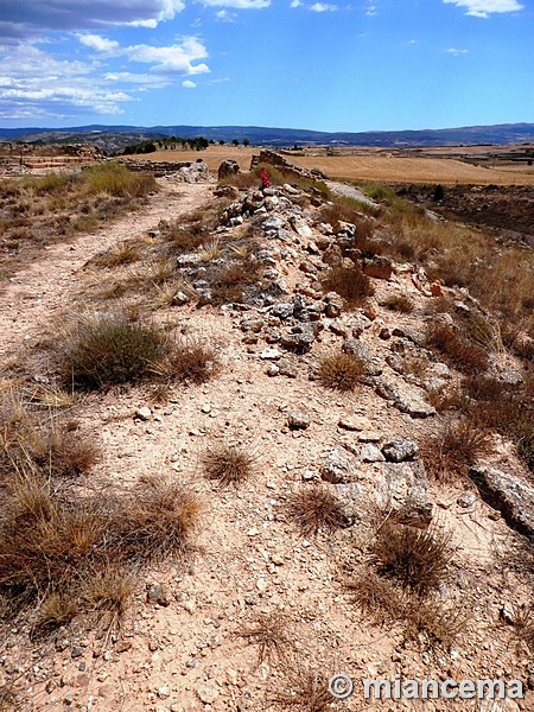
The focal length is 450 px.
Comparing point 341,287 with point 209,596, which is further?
point 341,287

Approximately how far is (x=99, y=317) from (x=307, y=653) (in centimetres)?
449

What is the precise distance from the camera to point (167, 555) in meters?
2.88

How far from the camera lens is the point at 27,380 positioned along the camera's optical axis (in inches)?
181

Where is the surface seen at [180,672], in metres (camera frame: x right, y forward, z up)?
(-0.45, 2.34, -1.65)

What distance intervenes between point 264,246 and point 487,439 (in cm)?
471

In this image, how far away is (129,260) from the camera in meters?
8.38

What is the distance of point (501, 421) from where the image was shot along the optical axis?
450 centimetres

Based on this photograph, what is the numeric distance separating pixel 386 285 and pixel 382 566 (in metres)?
5.37

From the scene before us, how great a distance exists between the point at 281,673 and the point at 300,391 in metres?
2.62

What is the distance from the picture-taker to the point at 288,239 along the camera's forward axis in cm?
789

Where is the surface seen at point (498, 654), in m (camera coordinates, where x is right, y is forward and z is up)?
(1.35, 2.61, -1.74)

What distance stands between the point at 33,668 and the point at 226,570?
1117 mm

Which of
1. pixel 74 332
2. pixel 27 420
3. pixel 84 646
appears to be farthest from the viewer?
pixel 74 332

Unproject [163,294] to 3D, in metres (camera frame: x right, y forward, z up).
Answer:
(-1.46, 6.30, 0.86)

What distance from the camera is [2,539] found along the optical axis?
8.88ft

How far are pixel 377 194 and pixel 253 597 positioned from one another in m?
23.3

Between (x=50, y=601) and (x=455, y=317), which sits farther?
(x=455, y=317)

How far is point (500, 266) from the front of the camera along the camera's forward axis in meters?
11.8

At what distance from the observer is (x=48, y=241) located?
10164mm

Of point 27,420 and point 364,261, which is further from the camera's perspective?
point 364,261

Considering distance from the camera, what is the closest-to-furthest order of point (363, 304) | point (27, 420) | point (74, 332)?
point (27, 420) < point (74, 332) < point (363, 304)

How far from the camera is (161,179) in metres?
20.3
